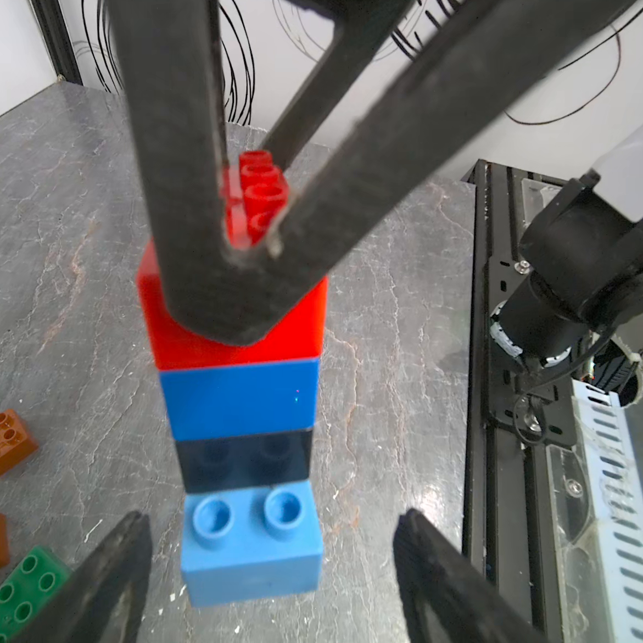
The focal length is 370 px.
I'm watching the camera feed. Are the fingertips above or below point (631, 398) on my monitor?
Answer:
below
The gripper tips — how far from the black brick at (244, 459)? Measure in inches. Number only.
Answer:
0.9
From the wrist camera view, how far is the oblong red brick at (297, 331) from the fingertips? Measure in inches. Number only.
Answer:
2.2
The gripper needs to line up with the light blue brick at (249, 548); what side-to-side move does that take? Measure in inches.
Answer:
left 0.2
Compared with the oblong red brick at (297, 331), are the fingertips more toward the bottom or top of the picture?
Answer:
bottom
